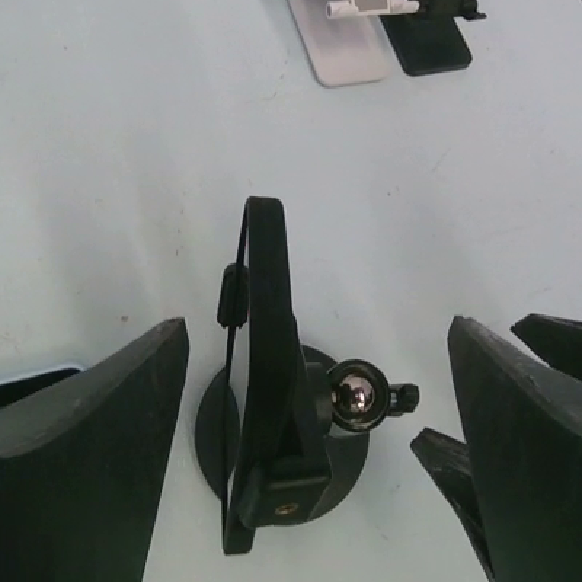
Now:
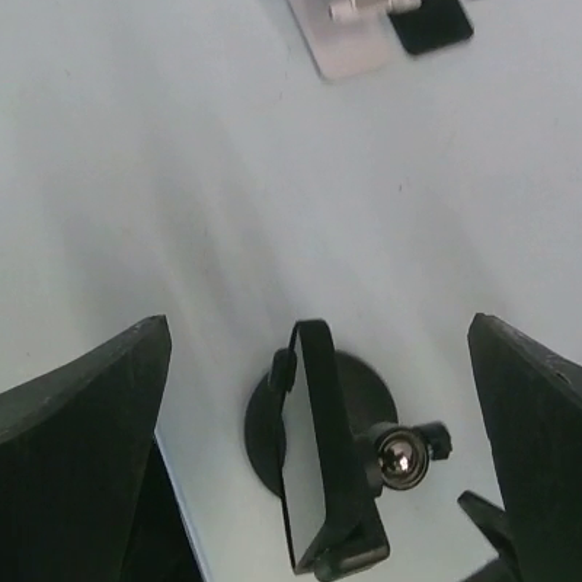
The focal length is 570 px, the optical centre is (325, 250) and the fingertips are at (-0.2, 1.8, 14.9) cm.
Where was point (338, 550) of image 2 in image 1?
[269, 466]
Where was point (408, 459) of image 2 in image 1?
[365, 396]
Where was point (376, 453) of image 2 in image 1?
[329, 384]
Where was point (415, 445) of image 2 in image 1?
[376, 387]
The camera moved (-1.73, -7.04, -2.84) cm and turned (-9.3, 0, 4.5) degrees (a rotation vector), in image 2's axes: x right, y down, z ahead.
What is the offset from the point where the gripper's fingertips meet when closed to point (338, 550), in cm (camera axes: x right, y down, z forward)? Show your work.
Same point in image 1: (269, 466)
Lens distortion: small
With the camera's turn undone = (269, 466) rotated by (9.3, 0, -4.5) degrees = (284, 369)
Shift in y = 369 - 550 = -181 px
Pixels from centre = 369 - 250 = 119 px
Depth = (focal length · move down - pixels from centre · move ahead) / shift = (570 · (-7.04) - 119 · (-2.84)) / (-181) = (-4012.8 - (-337.96)) / (-181) = -3674.84 / (-181) = 20.3 cm
Right of the camera = (x - centre x) · depth / focal length = (338 - 325) · 20.3 / 570 = 0.5 cm
Down from the camera = (y - centre y) · depth / focal length = (550 - 250) · 20.3 / 570 = 10.7 cm
From the fingertips = (right, down, depth) - fingertips = (0.5, 10.7, 20.3) - (-0.2, 1.8, 14.9) = (0.7, 8.9, 5.4) cm
Is that point where the fingertips would close? no
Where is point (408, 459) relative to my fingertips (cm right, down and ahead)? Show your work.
Same point in image 1: (365, 396)
Lens distortion: small
With the camera's turn undone = (365, 396) rotated by (9.3, 0, -4.5) degrees = (371, 297)
Shift in y = 297 - 459 = -162 px
Pixels from centre = 297 - 250 = 47 px
Depth = (focal length · move down - pixels from centre · move ahead) / shift = (570 · (-7.04) - 47 · (-2.84)) / (-162) = (-4012.8 - (-133.48)) / (-162) = -3879.32 / (-162) = 23.9 cm
Right of the camera = (x - centre x) · depth / focal length = (408 - 325) · 23.9 / 570 = 3.5 cm
Down from the camera = (y - centre y) · depth / focal length = (459 - 250) · 23.9 / 570 = 8.8 cm
From the fingertips = (right, down, depth) - fingertips = (3.5, 8.8, 23.9) - (-0.2, 1.8, 14.9) = (3.7, 7.0, 9.0) cm
Is that point where the fingertips would close? no
